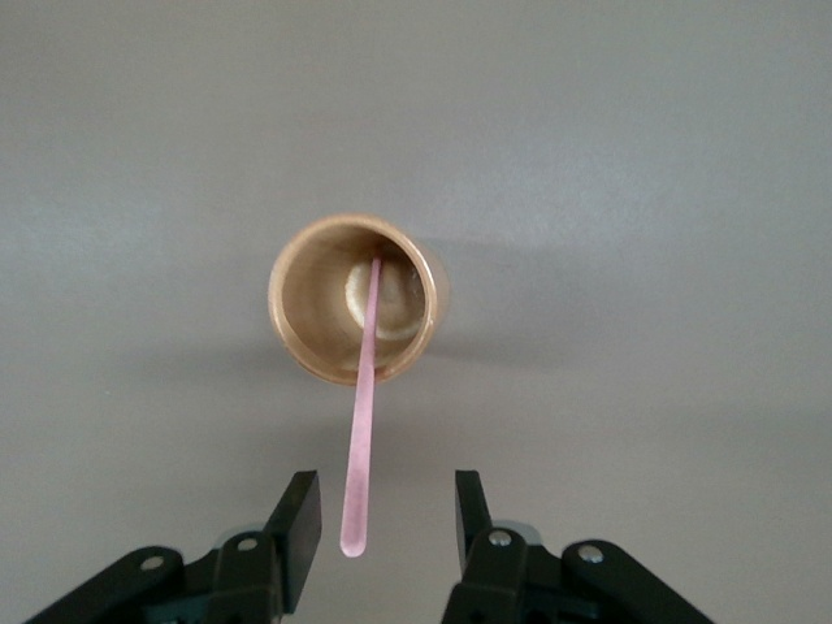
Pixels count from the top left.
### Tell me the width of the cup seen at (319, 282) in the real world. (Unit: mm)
85

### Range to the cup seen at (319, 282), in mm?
307

